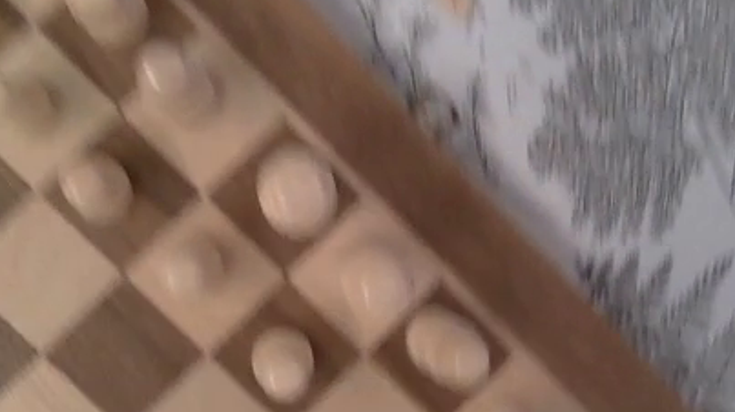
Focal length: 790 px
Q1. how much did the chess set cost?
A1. i can't tell the price of the chess set from a photo.

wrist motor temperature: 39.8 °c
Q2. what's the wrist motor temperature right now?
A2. the wrist motor is at 39.8 °c.

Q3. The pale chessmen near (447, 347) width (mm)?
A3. 17

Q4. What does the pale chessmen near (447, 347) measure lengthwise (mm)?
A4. 26

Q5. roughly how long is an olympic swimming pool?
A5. 50 metres

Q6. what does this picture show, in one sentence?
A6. it's a blurry overhead view of part of a wooden chessboard with pale pieces near its edge.

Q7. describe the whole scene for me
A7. a wooden chessboard sits at an angle, seen from above, with several pale pieces standing on its light and brown squares. past the board's brown border there's a white surface with a grey, streaky pattern. the picture is a bit blurry.

